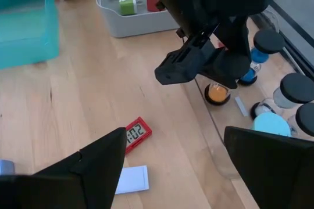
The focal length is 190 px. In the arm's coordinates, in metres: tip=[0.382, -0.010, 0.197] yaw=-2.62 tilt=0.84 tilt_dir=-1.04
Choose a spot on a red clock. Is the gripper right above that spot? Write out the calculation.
Red clock: pixel (135, 133)
Where the gripper would land: (167, 176)
Gap right in the image ≈ -0.054 m
Gap up in the image ≈ 0.065 m
Image right, in the arm's axes = (cos(yaw), sin(yaw)) = (cos(-2.62), sin(-2.62)) = (-0.867, -0.498)
Image up, in the arm's axes = (-sin(yaw), cos(yaw)) = (0.498, -0.867)
Move = gap right × image right + gap up × image up = -0.054 × (-0.867, -0.498) + 0.065 × (0.498, -0.867) = (0.079, -0.029) m
New position = tip + move = (0.382, -0.010) + (0.079, -0.029) = (0.461, -0.039) m
Distance to move = √(0.079² + (-0.029)²) = 0.084 m
Lined up (within 0.02 m)? 0.084 ≥ 0.02, so no
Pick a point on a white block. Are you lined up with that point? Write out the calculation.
White block: pixel (130, 178)
Where the gripper would land: (167, 176)
Gap right in the image ≈ -0.056 m
Gap up in the image ≈ -0.005 m
Image right, in the arm's axes = (cos(yaw), sin(yaw)) = (cos(-2.62), sin(-2.62)) = (-0.867, -0.498)
Image up, in the arm's axes = (-sin(yaw), cos(yaw)) = (0.498, -0.867)
Move = gap right × image right + gap up × image up = -0.056 × (-0.867, -0.498) + (-0.005) × (0.498, -0.867) = (0.046, 0.032) m
New position = tip + move = (0.382, -0.010) + (0.046, 0.032) = (0.428, 0.022) m
Distance to move = √(0.046² + 0.032²) = 0.056 m
Lined up (within 0.02 m)? 0.056 ≥ 0.02, so no
